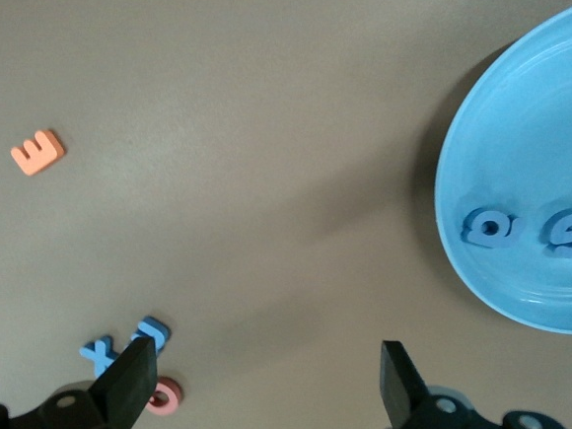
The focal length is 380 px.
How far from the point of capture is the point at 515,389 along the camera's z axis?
0.938ft

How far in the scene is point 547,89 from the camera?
8.62 inches

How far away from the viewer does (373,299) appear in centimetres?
27.6

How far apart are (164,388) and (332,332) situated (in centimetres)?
14.6

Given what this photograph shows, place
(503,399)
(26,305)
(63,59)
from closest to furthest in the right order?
(63,59), (503,399), (26,305)

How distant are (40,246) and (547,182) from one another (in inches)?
14.10

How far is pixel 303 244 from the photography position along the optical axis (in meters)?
0.27

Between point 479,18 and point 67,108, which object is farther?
point 67,108

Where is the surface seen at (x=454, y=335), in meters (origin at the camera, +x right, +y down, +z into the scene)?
(0.124, 0.089, 0.278)

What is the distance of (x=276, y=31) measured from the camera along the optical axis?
0.23 metres

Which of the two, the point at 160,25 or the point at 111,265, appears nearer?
the point at 160,25

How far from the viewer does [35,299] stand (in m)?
0.31

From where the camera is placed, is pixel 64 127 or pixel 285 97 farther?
pixel 64 127

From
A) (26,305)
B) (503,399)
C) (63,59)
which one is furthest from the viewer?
(26,305)

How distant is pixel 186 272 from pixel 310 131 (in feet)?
0.45

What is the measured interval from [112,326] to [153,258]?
0.07 meters

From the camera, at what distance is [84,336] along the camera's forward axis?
0.31 meters

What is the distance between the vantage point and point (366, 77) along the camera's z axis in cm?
23.2

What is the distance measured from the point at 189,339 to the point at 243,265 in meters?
0.08

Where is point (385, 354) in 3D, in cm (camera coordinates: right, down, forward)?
(3.7, 5.2, 14.1)

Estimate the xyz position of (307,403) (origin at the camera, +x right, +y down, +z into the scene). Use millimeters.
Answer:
(17, 154, 309)

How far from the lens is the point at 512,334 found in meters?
0.27

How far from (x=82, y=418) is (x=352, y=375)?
23.6 cm
